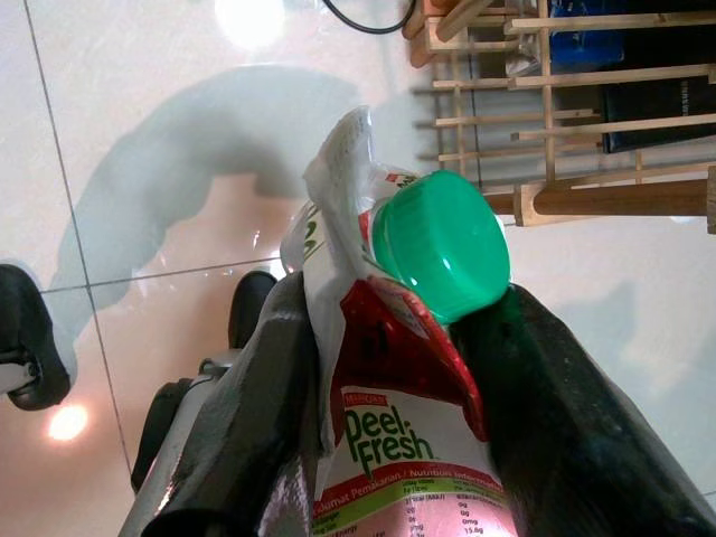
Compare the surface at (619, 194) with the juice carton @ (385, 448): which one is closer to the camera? the juice carton @ (385, 448)
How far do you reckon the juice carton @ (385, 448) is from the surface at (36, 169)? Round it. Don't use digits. sixty-five centimetres
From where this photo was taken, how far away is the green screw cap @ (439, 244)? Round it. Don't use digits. seven centimetres
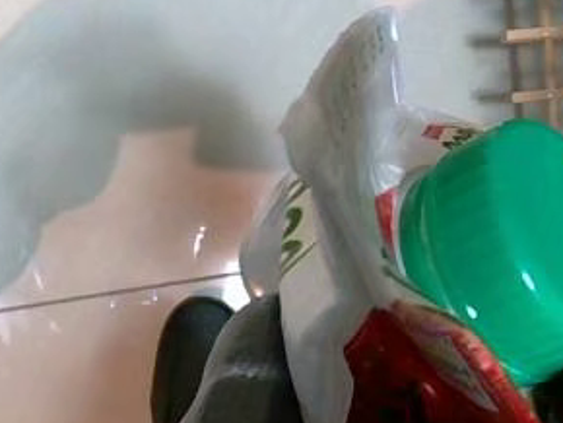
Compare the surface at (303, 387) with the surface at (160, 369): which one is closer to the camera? the surface at (303, 387)
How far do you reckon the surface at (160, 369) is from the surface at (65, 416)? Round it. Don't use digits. nine centimetres
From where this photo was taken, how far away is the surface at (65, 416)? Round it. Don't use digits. sixty-five centimetres
